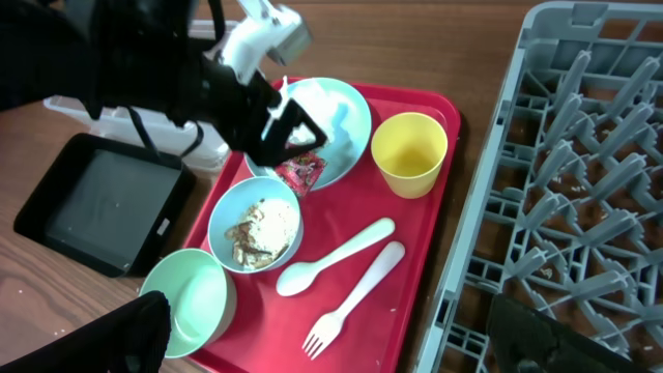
The plate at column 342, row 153 — how far ahead of the fingertips along the approach axis (centimeters)? 35.9 cm.
Give the distance from the end effector fingertips to the red wrapper. (Unit: centimeters) 33.2 cm.
Must the jaws be moved left so they line up with the bowl at column 190, row 276? True or false? True.
How far ahead of the fingertips is the bowl at column 190, row 276, measured along the gripper's pointing direction (centimeters)? 27.1 cm.
